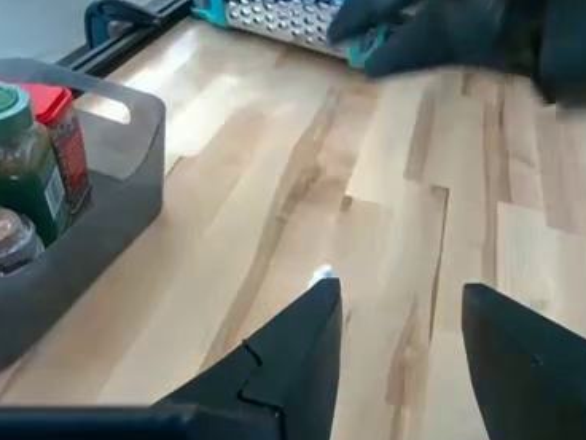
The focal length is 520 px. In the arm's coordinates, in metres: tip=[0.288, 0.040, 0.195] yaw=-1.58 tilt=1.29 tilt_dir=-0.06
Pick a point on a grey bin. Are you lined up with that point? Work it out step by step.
Grey bin: at (82, 271)
Spot straight below the gripper: below the image
Error right in the image ≈ -0.158 m
Error up in the image ≈ 0.157 m
Image right, in the arm's axes = (cos(yaw), sin(yaw)) = (cos(-1.58), sin(-1.58)) = (-0.009, -1.000)
Image up, in the arm's axes = (-sin(yaw), cos(yaw)) = (1.000, -0.009)
Move = error right × image right + error up × image up = -0.158 × (-0.009, -1.000) + 0.157 × (1.000, -0.009) = (0.158, 0.157) m
Goal = tip + move = (0.288, 0.040) + (0.158, 0.157) = (0.446, 0.197) m
Distance to move = √(0.158² + 0.157²) = 0.223 m
Lined up (within 0.02 m)? 0.223 ≥ 0.02, so no
